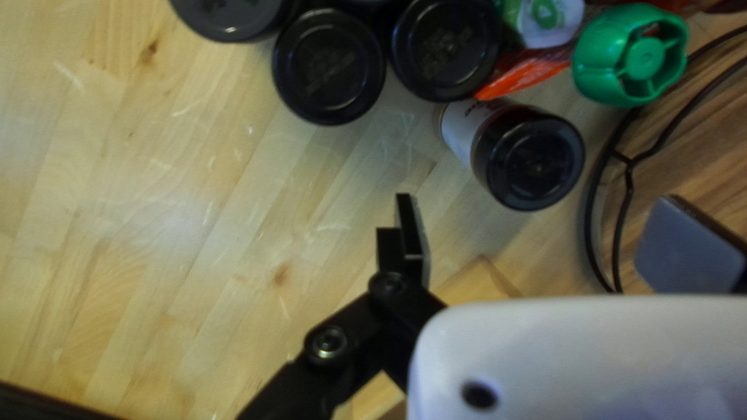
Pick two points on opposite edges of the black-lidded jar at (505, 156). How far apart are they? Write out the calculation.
Actual size ~ 4.2 cm
Edges: (490, 192), (527, 105)
Size in pixels = sqrt((527 - 490)**2 + (192 - 105)**2) = 95 px
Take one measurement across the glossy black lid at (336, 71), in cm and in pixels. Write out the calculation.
Actual size ~ 4.3 cm
Edges: (277, 42), (379, 93)
Size in pixels = sqrt((379 - 277)**2 + (93 - 42)**2) = 114 px
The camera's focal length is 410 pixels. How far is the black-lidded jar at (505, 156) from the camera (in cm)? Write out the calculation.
Distance = focal length * actual size / size in pixels = 410 * 4.2 / 95 = 18.1 cm
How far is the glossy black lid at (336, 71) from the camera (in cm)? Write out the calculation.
Distance = focal length * actual size / size in pixels = 410 * 4.3 / 114 = 15.5 cm
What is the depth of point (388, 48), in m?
0.158
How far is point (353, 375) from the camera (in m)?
0.106
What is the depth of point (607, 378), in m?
0.070
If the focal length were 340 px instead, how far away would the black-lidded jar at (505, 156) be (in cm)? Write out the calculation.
Distance = focal length * actual size / size in pixels = 340 * 4.2 / 95 = 15.0 cm
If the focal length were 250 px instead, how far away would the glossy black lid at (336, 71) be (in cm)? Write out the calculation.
Distance = focal length * actual size / size in pixels = 250 * 4.3 / 114 = 9.4 cm
